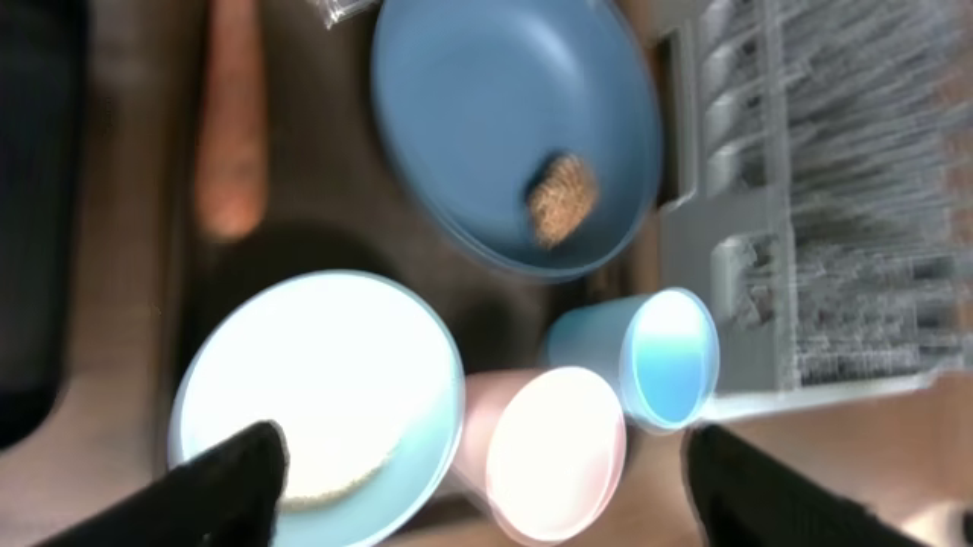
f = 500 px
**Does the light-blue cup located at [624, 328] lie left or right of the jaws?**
For the light-blue cup located at [624, 328], it's right.

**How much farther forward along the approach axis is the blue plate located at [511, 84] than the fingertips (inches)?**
11.3 inches or so.

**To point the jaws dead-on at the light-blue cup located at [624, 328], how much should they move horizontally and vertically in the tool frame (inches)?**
It's 2.8 inches to the right and 2.8 inches down in the gripper's frame.

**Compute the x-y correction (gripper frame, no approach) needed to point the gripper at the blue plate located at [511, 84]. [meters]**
In the gripper's frame, pointing the fingers straight at the blue plate located at [511, 84] calls for a shift of 0.014 meters to the right and 0.041 meters up.

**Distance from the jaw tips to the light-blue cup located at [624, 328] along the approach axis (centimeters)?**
I'd say 15.4 centimeters.

